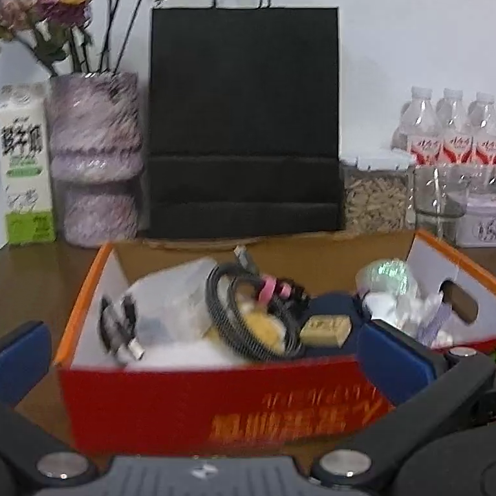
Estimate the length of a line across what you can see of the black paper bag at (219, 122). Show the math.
True size ≈ 25.7 cm
Opposite edges: (147, 124), (339, 121)
Size in pixels = sqrt((339 - 147)^2 + (124 - 121)^2) = 192 px
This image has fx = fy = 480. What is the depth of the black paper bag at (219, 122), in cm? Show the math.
Depth = focal length * true size / size in pixels = 480 * 25.7 / 192 = 64.2 cm
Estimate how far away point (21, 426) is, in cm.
6.8
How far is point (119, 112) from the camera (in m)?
0.635
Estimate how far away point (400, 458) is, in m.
0.060
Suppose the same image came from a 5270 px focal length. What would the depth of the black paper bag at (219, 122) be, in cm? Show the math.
Depth = focal length * true size / size in pixels = 5270 * 25.7 / 192 = 705.4 cm
